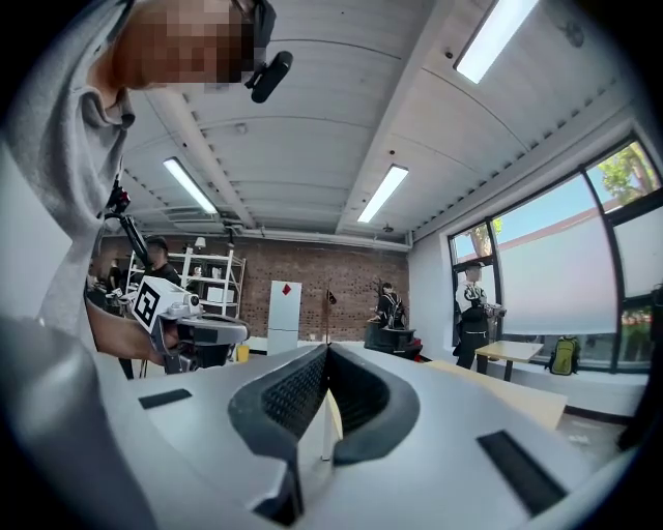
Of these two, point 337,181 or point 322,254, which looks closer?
point 337,181

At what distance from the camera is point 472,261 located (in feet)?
7.22

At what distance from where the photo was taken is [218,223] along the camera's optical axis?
8.885ft

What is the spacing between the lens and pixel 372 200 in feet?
6.22

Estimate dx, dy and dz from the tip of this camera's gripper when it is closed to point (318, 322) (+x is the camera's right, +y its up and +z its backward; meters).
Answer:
(-0.258, -1.060, -3.082)

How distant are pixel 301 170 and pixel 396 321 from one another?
2.75 metres

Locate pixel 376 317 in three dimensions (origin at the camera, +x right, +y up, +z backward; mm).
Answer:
(986, -1043, -3266)

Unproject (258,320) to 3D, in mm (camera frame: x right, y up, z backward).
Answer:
(-1489, -1045, -2968)

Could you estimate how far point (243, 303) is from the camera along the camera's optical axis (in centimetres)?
297.1

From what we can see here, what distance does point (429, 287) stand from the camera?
9.700 feet

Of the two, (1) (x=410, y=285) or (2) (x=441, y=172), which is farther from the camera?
(1) (x=410, y=285)

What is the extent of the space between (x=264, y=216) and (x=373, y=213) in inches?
88.56

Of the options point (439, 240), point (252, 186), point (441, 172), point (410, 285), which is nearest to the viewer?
point (441, 172)

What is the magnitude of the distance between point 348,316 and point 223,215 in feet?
11.40

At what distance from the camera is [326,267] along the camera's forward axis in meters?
3.42

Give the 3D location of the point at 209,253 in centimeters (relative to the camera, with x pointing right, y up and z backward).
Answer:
(-277.2, 37.5, -305.7)

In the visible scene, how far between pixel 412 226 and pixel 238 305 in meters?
4.08

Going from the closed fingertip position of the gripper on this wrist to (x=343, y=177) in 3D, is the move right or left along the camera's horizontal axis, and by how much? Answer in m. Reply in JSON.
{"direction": "right", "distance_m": 0.175}

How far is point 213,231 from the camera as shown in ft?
9.95

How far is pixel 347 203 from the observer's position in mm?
2279

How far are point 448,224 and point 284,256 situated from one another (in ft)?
11.07

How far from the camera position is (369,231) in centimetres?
358.2

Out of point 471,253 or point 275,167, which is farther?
point 471,253

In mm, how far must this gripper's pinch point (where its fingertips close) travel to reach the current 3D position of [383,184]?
1892

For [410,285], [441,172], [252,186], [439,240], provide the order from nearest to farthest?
[441,172] → [252,186] → [439,240] → [410,285]

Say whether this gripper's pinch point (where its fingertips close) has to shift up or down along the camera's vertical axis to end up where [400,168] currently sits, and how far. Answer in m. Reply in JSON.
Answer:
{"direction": "up", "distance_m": 1.063}

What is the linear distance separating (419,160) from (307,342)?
357.0 cm
